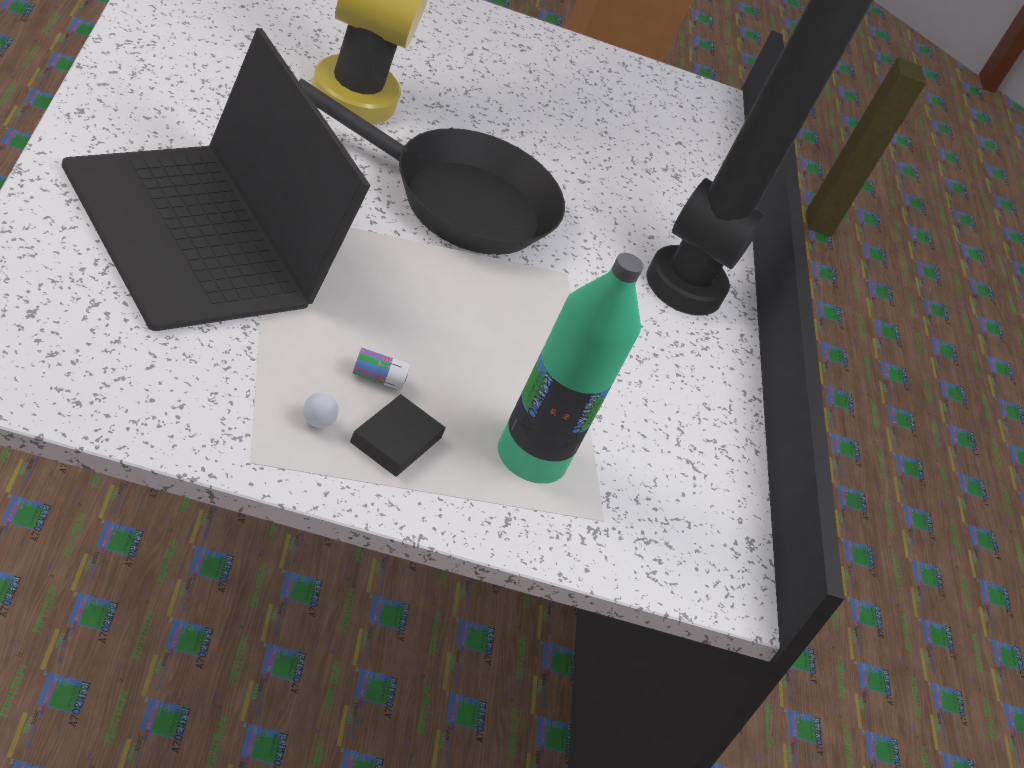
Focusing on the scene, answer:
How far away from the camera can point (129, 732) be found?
85.72 inches

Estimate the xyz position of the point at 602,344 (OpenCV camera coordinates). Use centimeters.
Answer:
(9.6, -4.2, 159.4)

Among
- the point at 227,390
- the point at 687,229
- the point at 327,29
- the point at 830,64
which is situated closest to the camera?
the point at 227,390

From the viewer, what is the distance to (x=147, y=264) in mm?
1771

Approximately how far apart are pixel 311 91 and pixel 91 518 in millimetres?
834

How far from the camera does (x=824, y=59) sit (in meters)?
1.821

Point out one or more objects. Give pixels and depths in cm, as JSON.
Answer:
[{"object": "box", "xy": [397, 435], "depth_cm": 169.7}, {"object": "pan", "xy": [466, 183], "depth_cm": 211.1}]

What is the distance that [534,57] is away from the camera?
242.2cm

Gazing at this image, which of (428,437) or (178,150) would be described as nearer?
(428,437)

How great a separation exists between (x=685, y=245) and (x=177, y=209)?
2.230ft

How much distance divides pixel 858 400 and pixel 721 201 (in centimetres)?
145.2

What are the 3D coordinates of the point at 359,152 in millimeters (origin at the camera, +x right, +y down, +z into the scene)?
(-213, -323, 2086)

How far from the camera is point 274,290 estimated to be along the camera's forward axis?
1.810m

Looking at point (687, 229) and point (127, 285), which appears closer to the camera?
point (127, 285)

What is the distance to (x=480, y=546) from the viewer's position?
165.1 cm

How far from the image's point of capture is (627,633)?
2.283 metres

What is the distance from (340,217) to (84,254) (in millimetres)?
307

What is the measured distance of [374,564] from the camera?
8.345ft
